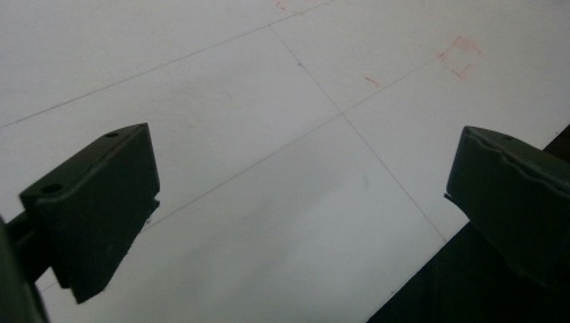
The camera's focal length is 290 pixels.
Of the two, the spot at pixel (x=455, y=287) and the spot at pixel (x=262, y=70), the one nearest the camera is the spot at pixel (x=455, y=287).
Of the two, the spot at pixel (x=459, y=284) and the spot at pixel (x=148, y=41), the one nearest the camera is the spot at pixel (x=459, y=284).
From the look of it, the spot at pixel (x=155, y=46) is 201 millimeters from the camera.
The distance from the camera to the spot at pixel (x=406, y=183) is 195 millimeters.
In camera coordinates, the spot at pixel (x=446, y=167) has a depth of 206 millimeters.
